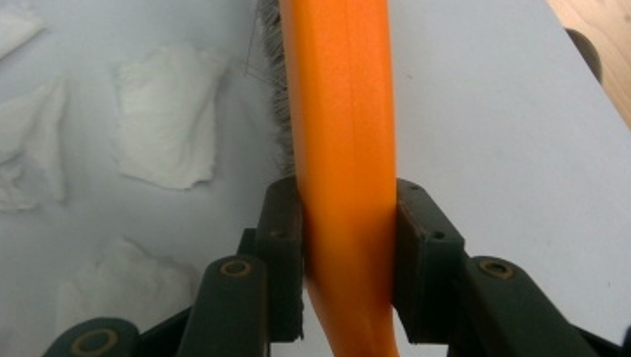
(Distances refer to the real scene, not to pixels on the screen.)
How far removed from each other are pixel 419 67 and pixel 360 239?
0.12 m

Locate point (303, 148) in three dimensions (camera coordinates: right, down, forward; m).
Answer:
(-0.003, -0.007, 0.087)

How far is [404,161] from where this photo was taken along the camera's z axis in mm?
174

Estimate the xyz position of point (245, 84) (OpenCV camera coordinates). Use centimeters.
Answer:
(-2.8, -3.8, 15.5)

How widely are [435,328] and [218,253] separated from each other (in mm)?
92

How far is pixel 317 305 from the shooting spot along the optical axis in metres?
0.09

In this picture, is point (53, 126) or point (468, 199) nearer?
point (53, 126)

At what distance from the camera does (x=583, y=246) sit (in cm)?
20.2

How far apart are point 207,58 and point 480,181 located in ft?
0.45

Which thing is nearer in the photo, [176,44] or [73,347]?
[73,347]

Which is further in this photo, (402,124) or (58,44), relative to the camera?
(402,124)

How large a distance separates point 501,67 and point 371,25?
5.72 inches

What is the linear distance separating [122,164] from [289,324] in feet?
0.32

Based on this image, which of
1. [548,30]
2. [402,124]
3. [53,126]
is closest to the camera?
[53,126]

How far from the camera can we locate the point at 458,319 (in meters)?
0.07

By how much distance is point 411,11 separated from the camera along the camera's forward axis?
182 mm

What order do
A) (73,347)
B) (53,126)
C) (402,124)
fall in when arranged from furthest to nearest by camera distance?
(402,124) > (53,126) > (73,347)

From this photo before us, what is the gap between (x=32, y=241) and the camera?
12.7 centimetres

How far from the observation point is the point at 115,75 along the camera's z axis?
14.0 centimetres

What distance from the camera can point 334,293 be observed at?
89mm

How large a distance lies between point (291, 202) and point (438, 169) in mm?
110

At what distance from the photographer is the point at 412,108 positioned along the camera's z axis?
17.8 cm

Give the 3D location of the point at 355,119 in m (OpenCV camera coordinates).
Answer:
(0.009, -0.013, 0.083)
